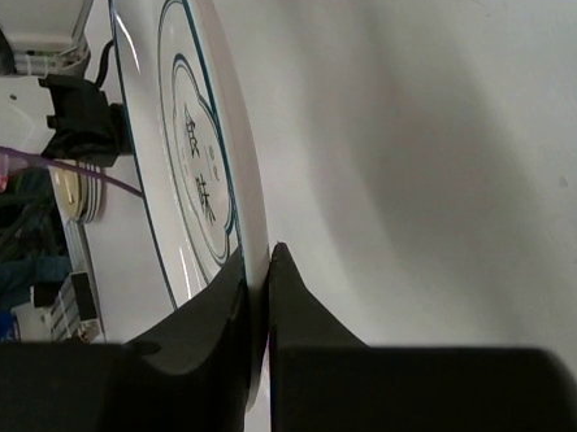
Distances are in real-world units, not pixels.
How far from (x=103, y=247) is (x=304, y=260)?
541 mm

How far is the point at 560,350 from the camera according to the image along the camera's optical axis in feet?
0.901

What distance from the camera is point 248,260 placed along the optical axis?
0.116 meters

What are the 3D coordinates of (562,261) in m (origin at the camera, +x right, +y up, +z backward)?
(0.145, -0.024, -0.269)

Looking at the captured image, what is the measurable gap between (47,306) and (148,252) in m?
0.518

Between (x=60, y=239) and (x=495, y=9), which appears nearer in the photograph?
(x=495, y=9)

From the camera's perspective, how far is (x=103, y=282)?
2.914 ft

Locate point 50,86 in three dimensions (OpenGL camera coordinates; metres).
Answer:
(-0.244, 0.133, -0.512)

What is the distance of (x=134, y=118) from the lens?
0.247 metres

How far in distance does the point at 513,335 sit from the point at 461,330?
3.5 cm

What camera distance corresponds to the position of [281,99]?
443mm

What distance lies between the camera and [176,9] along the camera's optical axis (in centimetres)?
16.2

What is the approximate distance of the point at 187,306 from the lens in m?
0.095

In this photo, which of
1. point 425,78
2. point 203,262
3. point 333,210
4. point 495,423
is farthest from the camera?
point 333,210

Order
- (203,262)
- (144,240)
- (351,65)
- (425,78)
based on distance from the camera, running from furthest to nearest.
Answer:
1. (144,240)
2. (351,65)
3. (425,78)
4. (203,262)

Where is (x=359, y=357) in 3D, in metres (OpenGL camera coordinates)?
(0.005, -0.009, -0.034)

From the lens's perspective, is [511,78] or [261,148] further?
[261,148]

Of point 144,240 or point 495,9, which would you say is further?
point 144,240

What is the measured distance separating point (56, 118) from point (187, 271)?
35.3 cm

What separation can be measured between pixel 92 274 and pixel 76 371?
0.969 metres

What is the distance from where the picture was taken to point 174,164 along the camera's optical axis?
225 millimetres

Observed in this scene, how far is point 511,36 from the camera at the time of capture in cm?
27.5

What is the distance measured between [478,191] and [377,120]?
0.092 meters
